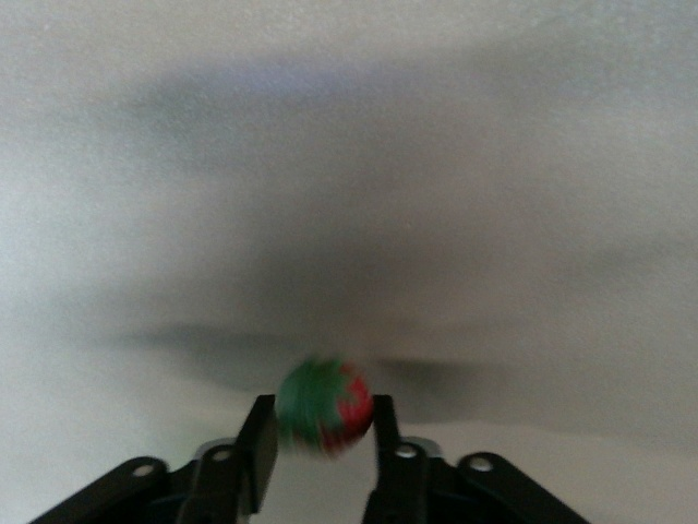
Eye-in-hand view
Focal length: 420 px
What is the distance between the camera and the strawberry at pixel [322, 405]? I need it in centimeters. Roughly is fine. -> 14 centimeters.
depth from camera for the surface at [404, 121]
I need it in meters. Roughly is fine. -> 0.11 meters.
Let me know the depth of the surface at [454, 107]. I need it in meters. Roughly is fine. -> 0.11 meters.
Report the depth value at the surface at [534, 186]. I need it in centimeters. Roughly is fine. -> 11 centimeters.
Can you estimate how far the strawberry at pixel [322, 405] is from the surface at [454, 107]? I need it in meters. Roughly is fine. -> 0.10 meters.
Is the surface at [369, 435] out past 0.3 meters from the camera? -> Nope.
